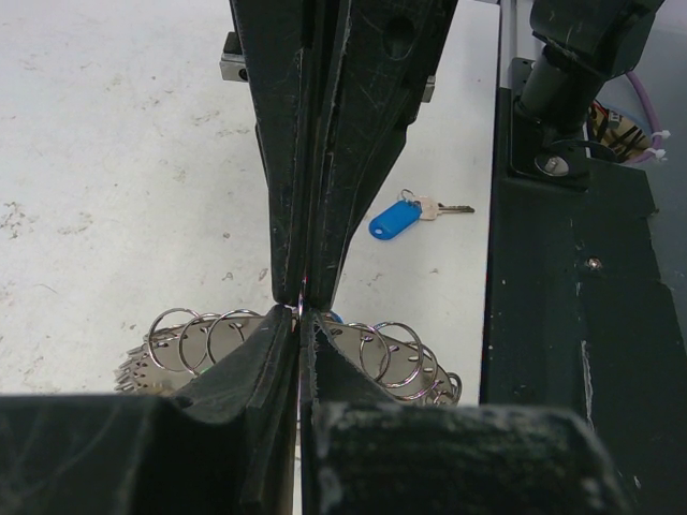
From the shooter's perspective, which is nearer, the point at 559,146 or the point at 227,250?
the point at 227,250

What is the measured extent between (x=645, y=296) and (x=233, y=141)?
35.1 centimetres

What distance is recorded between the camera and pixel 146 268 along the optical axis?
1.040 ft

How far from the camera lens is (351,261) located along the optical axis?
13.54 inches

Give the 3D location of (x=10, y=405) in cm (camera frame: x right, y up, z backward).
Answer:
(-2.4, -1.1, -3.2)

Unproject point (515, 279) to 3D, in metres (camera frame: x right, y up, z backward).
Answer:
(0.127, -0.016, -0.351)

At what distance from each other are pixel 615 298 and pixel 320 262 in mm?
299

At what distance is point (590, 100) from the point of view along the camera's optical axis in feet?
1.42

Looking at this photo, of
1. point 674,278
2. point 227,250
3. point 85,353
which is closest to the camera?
point 85,353

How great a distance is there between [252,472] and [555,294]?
32.9cm

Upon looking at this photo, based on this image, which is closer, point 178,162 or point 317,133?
point 317,133

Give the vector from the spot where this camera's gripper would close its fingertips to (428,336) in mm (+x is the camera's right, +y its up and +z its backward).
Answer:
(71, -34, -164)

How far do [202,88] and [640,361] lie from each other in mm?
432

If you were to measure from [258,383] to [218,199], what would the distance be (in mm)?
301

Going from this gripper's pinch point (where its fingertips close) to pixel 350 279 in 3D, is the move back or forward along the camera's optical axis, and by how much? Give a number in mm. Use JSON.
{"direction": "forward", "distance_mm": 185}

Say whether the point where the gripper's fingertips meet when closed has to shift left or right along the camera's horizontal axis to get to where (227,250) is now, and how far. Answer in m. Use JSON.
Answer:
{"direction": "left", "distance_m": 0.071}

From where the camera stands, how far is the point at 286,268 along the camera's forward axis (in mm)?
136

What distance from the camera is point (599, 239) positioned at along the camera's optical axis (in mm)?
385

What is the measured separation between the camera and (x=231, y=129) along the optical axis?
0.42 meters

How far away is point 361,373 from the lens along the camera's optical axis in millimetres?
91

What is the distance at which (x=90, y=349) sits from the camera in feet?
0.91

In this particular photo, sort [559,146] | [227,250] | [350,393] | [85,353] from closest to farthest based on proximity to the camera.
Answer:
[350,393] < [85,353] < [227,250] < [559,146]

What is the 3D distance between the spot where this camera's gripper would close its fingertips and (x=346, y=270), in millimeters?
190

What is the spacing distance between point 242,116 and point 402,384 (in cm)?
33.9

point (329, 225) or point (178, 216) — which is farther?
point (178, 216)

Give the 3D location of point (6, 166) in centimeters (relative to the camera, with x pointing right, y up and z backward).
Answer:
(-27.4, 7.4, -35.8)

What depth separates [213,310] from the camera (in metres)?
0.30
